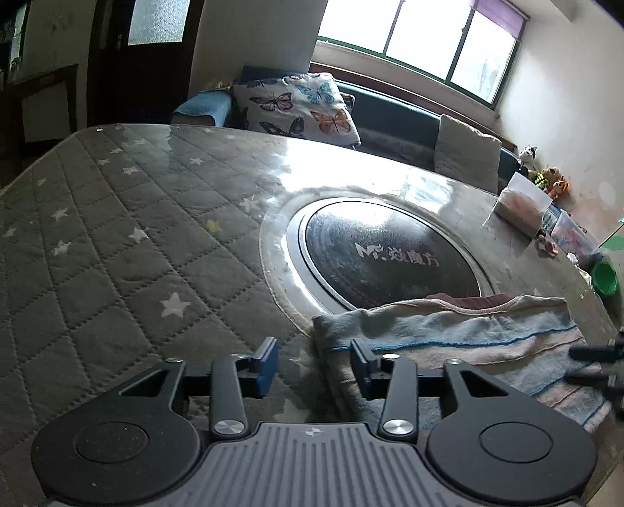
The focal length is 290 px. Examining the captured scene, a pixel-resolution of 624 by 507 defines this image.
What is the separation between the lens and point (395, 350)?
0.20 metres

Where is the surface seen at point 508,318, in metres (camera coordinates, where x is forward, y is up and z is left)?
(0.281, -0.051, -0.224)

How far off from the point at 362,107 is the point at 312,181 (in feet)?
5.16

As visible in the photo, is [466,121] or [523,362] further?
[466,121]

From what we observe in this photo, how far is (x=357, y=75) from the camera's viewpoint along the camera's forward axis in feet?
6.03

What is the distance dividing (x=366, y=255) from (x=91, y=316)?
10.72 inches

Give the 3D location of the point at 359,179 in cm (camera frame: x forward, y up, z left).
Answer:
(46.3, 15.8, -7.3)

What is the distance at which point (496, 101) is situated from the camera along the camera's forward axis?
2.29 metres

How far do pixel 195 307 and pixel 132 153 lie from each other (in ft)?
1.09

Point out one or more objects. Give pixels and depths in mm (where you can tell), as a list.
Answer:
- table (117,234): 237 mm
- round black cooktop (390,254): 329 mm
- folded garment (468,343): 229 mm
- green bowl (605,277)
- tissue box (521,203): 526 mm
- butterfly cushion (296,107): 1333 mm

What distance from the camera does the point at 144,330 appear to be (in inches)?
7.06

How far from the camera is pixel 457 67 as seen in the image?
6.897 feet

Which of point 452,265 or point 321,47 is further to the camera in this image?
point 321,47

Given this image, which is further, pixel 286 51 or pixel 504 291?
pixel 286 51

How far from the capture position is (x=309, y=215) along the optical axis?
1.120 feet

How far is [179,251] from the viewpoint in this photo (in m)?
0.24

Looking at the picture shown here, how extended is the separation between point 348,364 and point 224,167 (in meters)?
0.33

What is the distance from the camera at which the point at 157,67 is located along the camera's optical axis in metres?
1.45
